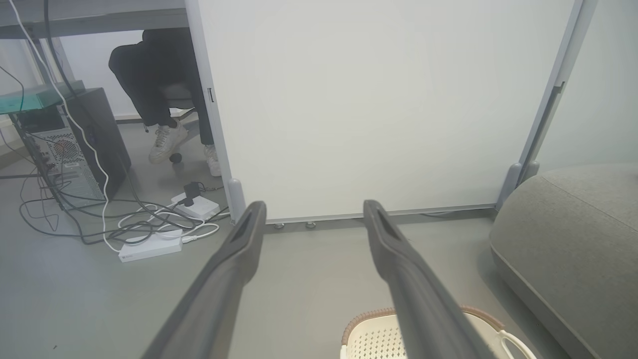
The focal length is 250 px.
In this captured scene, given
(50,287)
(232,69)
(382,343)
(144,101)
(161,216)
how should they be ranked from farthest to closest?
1. (144,101)
2. (161,216)
3. (50,287)
4. (232,69)
5. (382,343)

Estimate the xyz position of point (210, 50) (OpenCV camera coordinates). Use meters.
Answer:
(-0.254, -0.292, 0.574)

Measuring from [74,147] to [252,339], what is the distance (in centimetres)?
102.2

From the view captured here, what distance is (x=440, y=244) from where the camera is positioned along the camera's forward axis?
80.5 cm

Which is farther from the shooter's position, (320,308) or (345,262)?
(345,262)

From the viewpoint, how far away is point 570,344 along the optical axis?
1.439 feet

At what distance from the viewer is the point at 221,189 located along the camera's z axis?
1.207 m

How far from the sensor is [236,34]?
563mm

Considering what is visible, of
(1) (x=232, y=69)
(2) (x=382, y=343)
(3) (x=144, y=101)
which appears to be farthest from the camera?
(3) (x=144, y=101)

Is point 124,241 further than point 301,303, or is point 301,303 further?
point 124,241

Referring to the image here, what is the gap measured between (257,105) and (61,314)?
76.0 centimetres

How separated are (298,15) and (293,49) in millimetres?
72

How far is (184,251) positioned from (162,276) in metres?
0.108

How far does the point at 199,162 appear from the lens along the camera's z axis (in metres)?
1.506

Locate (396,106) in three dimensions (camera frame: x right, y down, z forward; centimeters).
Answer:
(21.9, -18.8, 68.7)

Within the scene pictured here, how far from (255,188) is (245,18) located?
0.458 metres

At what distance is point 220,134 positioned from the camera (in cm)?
67.4

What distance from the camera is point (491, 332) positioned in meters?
0.418

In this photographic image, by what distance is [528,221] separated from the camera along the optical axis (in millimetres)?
527

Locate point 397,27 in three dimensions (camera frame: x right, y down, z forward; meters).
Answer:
(0.193, -0.357, 0.591)

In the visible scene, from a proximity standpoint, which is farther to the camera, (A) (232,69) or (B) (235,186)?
(B) (235,186)

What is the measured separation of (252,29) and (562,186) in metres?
0.752

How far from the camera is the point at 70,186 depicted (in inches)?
39.18
